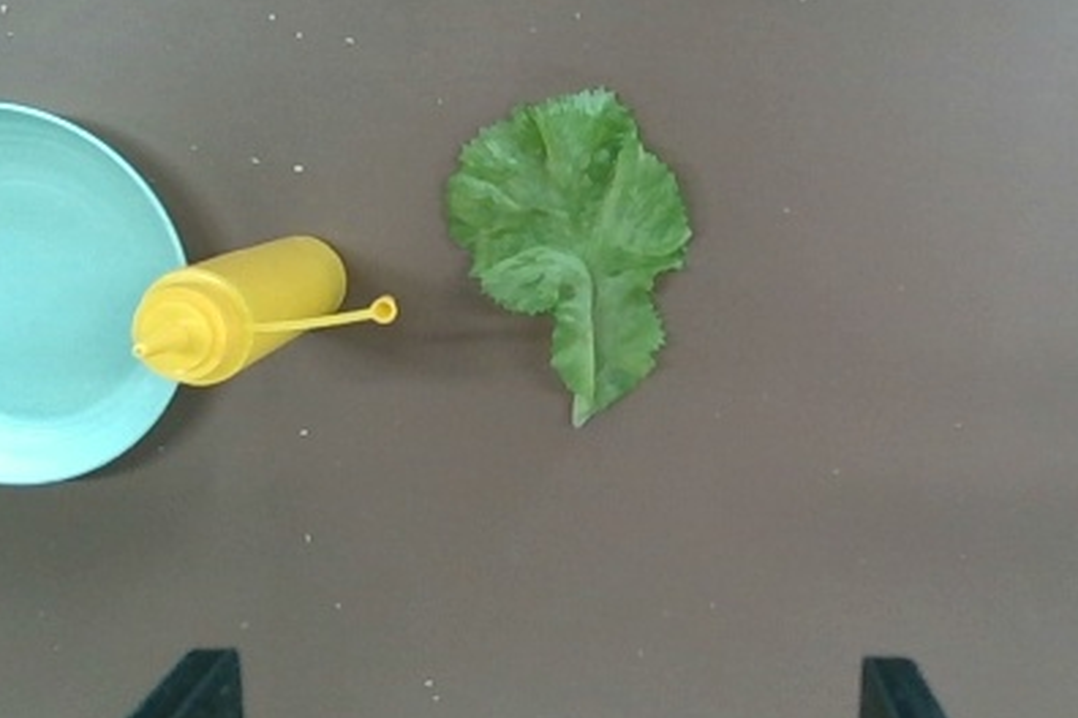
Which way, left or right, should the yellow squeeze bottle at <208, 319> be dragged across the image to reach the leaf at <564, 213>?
right

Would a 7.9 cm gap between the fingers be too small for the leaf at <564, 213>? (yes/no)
yes

